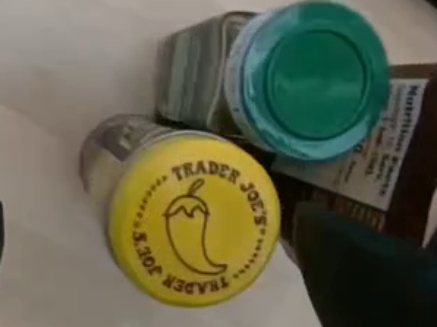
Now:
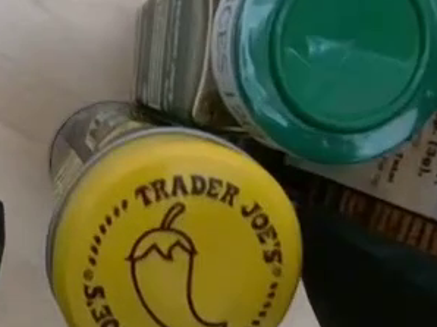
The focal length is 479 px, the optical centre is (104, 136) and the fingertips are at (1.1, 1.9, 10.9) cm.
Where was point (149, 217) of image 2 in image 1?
[180, 187]
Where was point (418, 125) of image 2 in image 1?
[362, 137]
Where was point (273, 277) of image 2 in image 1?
[260, 235]
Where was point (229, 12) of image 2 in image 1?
[238, 55]
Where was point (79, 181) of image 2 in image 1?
[130, 160]
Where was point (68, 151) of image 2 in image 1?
[100, 151]
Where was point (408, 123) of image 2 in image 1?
[355, 135]
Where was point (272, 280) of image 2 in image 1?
[259, 237]
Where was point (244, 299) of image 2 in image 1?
[239, 249]
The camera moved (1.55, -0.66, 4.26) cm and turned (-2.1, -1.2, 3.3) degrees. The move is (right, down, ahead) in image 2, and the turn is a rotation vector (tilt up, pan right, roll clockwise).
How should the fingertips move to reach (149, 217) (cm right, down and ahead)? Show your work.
In image 1: (180, 187)
Lens distortion: small
Without the rotation = (180, 187) rotated by (2.1, 1.2, -3.3) degrees = (192, 165)
Disparity in y = 165 - 217 = -52 px
Pixels from centre = 165 - 136 = 29 px
Depth = (focal length * move down - pixels from centre * move ahead) / disparity = (479 * (-0.66) - 29 * 4.26) / (-52) = (-316.14 - 123.54) / (-52) = -439.68 / (-52) = 8.5 cm
Right of the camera = (x - centre x) * depth / focal length = (149 - 104) * 8.5 / 479 = 0.8 cm
Down from the camera = (y - centre y) * depth / focal length = (217 - 136) * 8.5 / 479 = 1.4 cm
From the fingertips = (right, down, depth) - fingertips = (0.8, 1.4, 8.5) - (1.1, 1.9, 10.9) = (-0.3, -0.5, -2.4) cm
Between the fingers? maybe
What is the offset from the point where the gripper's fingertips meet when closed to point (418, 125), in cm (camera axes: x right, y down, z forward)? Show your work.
In image 1: (362, 137)
Lens distortion: small
Without the rotation = (362, 137) rotated by (2.1, 1.2, -3.3) degrees = (375, 104)
Disparity in x = 375 - 418 = -43 px
Pixels from centre = 375 - 104 = 271 px
Depth = (focal length * move right - pixels from centre * move ahead) / disparity = (479 * 1.55 - 271 * 4.26) / (-43) = (742.45 - 1154.46) / (-43) = -412.01 / (-43) = 9.6 cm
Right of the camera = (x - centre x) * depth / focal length = (418 - 104) * 9.6 / 479 = 6.3 cm
Down from the camera = (y - centre y) * depth / focal length = (125 - 136) * 9.6 / 479 = -0.2 cm
From the fingertips = (right, down, depth) - fingertips = (6.3, -0.2, 9.6) - (1.1, 1.9, 10.9) = (5.2, -2.1, -1.3) cm
Between the fingers? no
